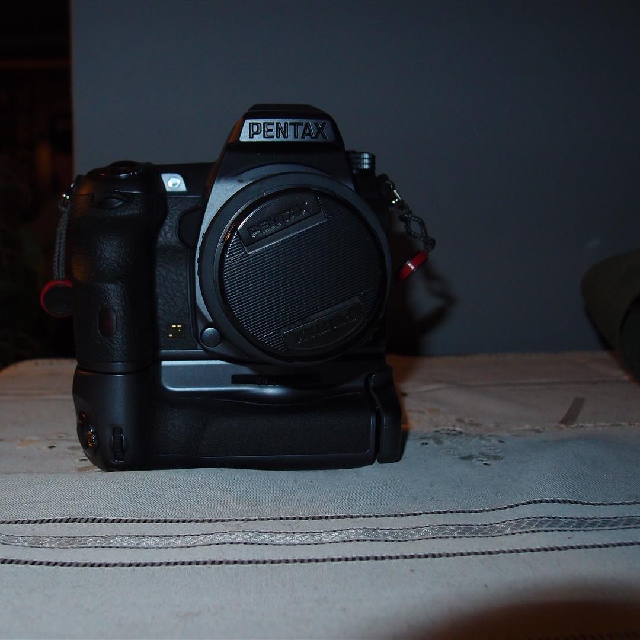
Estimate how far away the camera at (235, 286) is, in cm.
26.3
